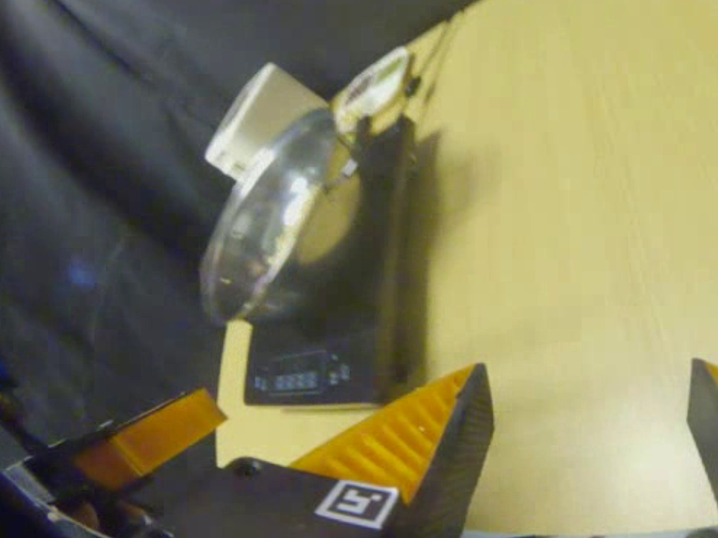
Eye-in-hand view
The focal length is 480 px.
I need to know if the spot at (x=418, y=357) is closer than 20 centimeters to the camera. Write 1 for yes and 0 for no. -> 0
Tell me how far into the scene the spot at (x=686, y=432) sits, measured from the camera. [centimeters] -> 20.0 centimeters
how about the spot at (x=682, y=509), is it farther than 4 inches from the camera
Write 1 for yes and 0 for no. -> 1
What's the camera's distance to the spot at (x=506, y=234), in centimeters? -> 37.2 centimeters
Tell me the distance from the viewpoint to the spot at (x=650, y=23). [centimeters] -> 32.5 centimeters
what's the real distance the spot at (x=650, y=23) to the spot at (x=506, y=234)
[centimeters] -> 28.1 centimeters
